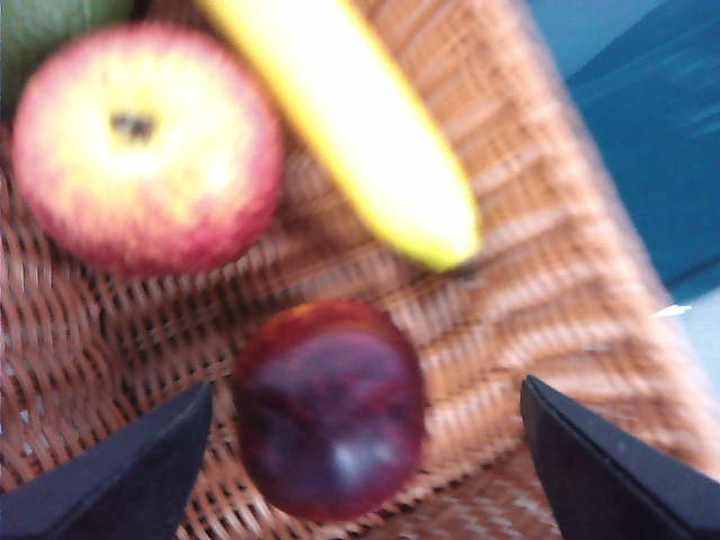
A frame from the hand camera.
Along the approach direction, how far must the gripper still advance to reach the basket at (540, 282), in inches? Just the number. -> 2.2
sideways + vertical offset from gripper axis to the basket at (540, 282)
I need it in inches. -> right 2.2 and up 0.3
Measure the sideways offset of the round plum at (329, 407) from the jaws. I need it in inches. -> left 0.4
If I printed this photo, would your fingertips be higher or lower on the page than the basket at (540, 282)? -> lower
